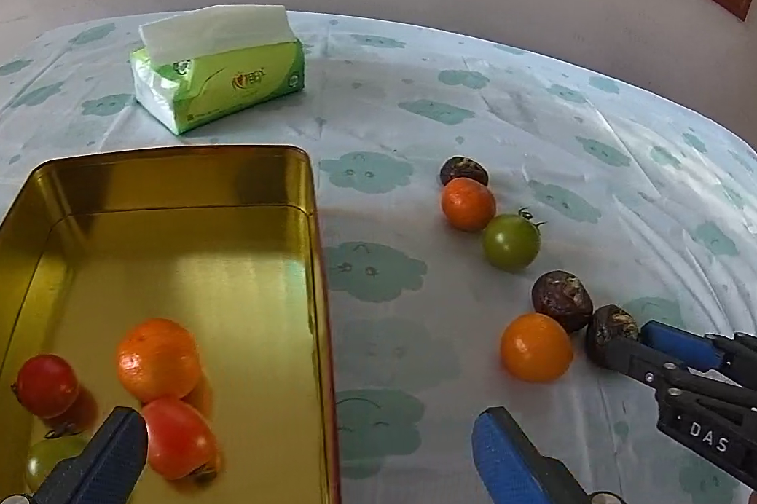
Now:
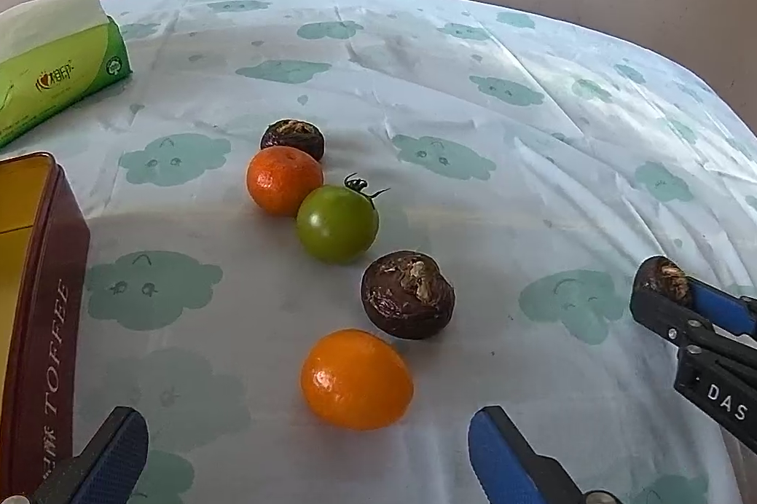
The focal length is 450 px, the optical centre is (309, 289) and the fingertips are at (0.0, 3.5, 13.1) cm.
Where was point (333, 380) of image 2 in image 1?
[532, 344]
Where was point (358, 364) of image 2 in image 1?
[545, 336]
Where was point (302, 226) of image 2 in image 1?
[488, 240]
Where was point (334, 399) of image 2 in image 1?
[531, 357]
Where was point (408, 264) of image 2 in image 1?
[567, 279]
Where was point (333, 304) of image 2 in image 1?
[508, 300]
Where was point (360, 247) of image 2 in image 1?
[527, 263]
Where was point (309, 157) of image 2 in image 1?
[487, 190]
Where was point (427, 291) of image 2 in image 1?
[580, 299]
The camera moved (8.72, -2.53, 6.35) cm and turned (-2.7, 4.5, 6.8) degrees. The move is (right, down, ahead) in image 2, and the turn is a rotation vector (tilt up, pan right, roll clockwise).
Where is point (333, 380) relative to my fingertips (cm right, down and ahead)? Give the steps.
Same point in image 1: (532, 344)
Lens distortion: too large to triangulate
Depth by eye ~ 14.6 cm
Right of the camera = (x - centre x) * depth / focal length = (333 - 309) * 14.6 / 450 = 0.8 cm
Down from the camera = (y - centre y) * depth / focal length = (380 - 289) * 14.6 / 450 = 3.0 cm
Offset = (right, down, depth) - fingertips = (0.8, 3.0, 14.6) - (0.0, 3.5, 13.1) = (0.8, -0.5, 1.5) cm
If I closed now, would that point be between the fingertips? no
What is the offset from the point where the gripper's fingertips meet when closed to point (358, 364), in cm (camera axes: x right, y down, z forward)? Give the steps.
Same point in image 1: (545, 336)
Lens distortion: too large to triangulate
Depth by eye ~ 14.7 cm
Right of the camera = (x - centre x) * depth / focal length = (358 - 309) * 14.7 / 450 = 1.6 cm
Down from the camera = (y - centre y) * depth / focal length = (364 - 289) * 14.7 / 450 = 2.5 cm
Offset = (right, down, depth) - fingertips = (1.6, 2.5, 14.7) - (0.0, 3.5, 13.1) = (1.6, -1.0, 1.6) cm
If I closed now, would that point be between the fingertips? no
